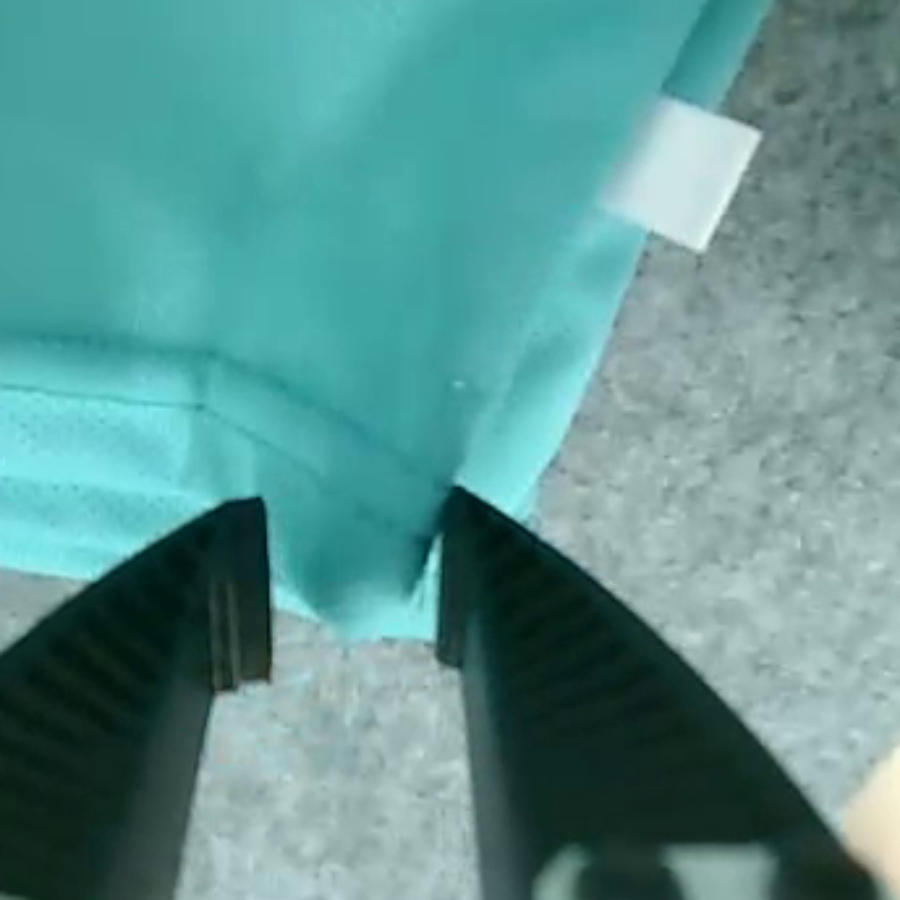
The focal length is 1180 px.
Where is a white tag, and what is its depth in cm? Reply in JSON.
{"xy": [678, 179], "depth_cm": 13.0}
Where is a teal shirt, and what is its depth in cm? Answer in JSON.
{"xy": [24, 95], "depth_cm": 12.0}
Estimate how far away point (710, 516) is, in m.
0.169
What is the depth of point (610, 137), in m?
0.126
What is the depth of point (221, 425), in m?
0.134
